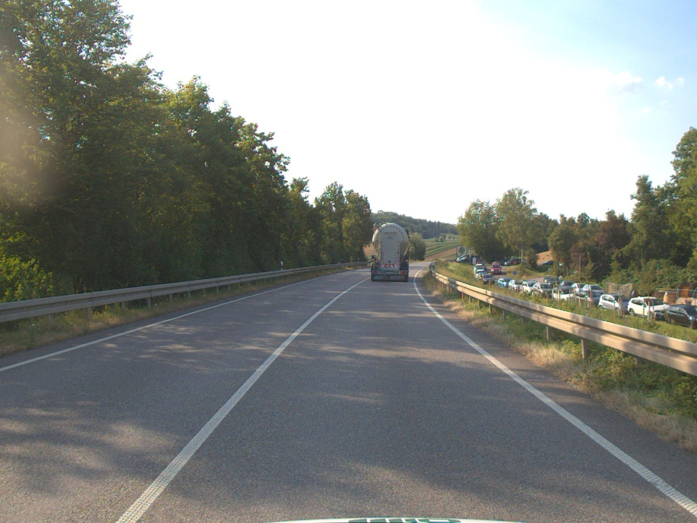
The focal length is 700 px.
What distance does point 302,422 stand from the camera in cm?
674

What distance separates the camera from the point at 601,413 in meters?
7.30

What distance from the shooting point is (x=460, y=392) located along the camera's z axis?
8.38 metres

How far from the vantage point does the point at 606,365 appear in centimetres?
876

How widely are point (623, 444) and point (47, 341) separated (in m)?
10.2

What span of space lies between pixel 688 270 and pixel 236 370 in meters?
77.2

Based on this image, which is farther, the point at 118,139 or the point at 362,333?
the point at 118,139

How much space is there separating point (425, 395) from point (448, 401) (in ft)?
1.17

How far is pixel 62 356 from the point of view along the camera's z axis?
11.2 metres

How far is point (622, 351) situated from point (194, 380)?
18.0 ft

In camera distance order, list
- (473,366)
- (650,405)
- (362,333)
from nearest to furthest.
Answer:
(650,405) → (473,366) → (362,333)

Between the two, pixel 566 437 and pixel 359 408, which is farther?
pixel 359 408

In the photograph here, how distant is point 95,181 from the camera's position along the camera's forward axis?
924 inches

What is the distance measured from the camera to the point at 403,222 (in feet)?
154

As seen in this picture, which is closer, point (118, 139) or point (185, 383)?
point (185, 383)

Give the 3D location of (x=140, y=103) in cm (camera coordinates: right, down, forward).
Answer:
(-752, -542, 2555)

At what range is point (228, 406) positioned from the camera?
7.48 metres

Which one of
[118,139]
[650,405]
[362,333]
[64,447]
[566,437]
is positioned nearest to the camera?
[64,447]

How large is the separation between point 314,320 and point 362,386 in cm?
970

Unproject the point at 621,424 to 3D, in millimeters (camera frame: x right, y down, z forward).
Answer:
(2674, 1516, 6821)

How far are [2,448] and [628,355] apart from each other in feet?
23.5

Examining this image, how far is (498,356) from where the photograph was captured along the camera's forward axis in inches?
456

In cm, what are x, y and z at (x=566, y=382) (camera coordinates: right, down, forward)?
(286, 150, 914)
